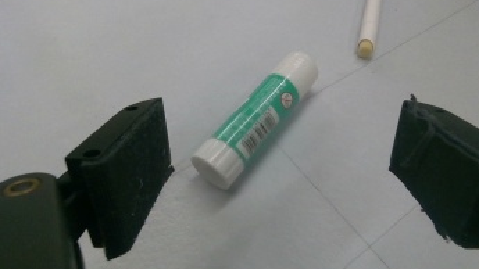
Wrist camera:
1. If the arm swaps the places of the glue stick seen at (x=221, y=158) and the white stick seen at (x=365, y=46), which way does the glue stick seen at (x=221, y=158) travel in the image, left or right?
Right.
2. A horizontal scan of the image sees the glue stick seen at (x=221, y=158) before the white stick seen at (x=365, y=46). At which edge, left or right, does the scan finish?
Right.
